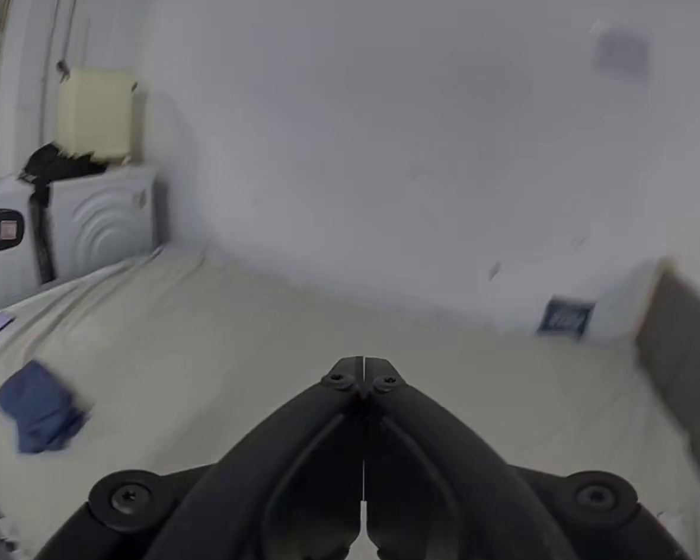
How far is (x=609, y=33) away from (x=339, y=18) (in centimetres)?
97.8

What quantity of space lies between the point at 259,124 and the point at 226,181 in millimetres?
310

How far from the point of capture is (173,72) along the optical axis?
134.4cm

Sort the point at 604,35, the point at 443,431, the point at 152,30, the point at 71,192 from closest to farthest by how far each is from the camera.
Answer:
the point at 443,431 → the point at 604,35 → the point at 71,192 → the point at 152,30

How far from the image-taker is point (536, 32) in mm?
769

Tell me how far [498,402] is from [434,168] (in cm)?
75.6

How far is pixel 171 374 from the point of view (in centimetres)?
73.2

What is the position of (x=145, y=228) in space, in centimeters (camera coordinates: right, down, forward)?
(-103.3, -22.0, 149.2)

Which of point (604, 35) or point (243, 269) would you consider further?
point (243, 269)

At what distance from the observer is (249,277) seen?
4.213 feet

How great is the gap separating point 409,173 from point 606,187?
0.69 meters

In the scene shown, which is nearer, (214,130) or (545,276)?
(545,276)

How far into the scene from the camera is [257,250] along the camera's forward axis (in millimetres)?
1464

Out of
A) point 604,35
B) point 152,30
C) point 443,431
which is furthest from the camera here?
point 152,30

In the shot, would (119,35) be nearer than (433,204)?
No

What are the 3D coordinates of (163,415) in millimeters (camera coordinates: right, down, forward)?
(-388, 300, 617)

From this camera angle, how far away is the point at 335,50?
1032 millimetres

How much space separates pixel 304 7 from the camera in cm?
100.0

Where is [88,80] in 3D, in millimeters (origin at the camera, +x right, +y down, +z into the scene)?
(-1258, -859, 1072)

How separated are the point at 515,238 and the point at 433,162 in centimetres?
38.5

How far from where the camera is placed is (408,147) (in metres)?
1.08

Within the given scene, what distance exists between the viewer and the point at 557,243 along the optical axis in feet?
3.29

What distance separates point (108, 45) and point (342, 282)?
215.2 cm
